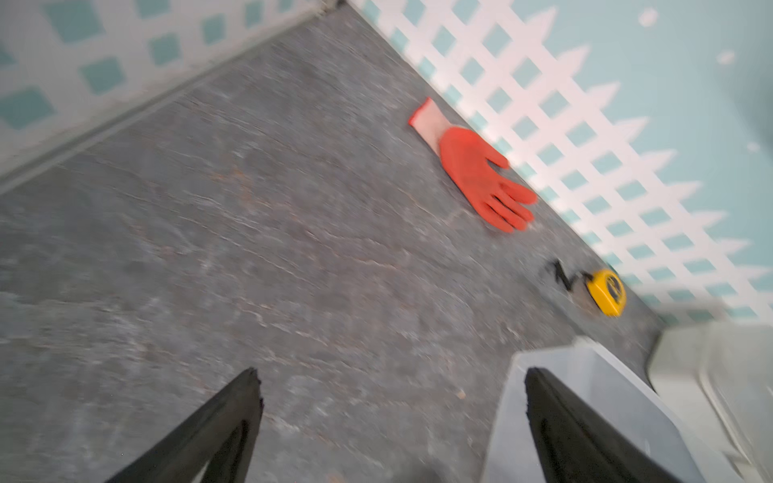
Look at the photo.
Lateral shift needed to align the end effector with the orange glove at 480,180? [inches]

The sideways correction needed to align the end effector with the orange glove at 480,180 is 5.0 inches right.

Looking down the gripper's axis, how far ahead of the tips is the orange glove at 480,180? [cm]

Measured along the approach axis, the fingertips are short of the orange glove at 480,180 by 31.1 centimetres.

